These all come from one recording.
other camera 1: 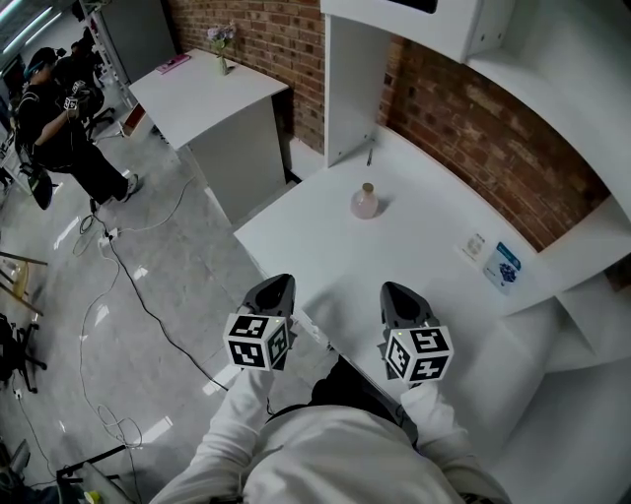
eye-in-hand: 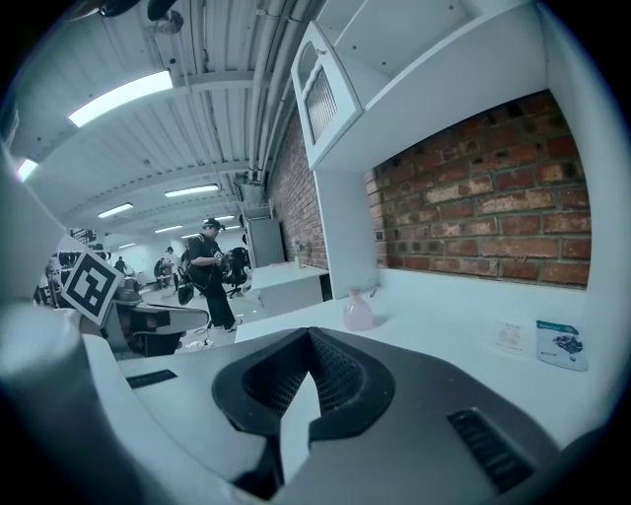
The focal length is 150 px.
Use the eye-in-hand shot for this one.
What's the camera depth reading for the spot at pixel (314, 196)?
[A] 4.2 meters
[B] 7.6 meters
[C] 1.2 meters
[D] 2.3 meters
C
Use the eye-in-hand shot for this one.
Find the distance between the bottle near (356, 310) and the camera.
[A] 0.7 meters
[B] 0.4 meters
B
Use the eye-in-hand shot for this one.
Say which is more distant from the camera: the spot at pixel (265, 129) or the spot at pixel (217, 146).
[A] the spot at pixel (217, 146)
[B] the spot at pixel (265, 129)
A
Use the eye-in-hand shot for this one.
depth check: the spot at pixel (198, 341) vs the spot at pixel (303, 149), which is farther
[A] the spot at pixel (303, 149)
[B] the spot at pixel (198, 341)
B
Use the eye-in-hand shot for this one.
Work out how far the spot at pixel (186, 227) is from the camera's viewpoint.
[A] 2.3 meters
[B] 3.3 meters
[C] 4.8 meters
B
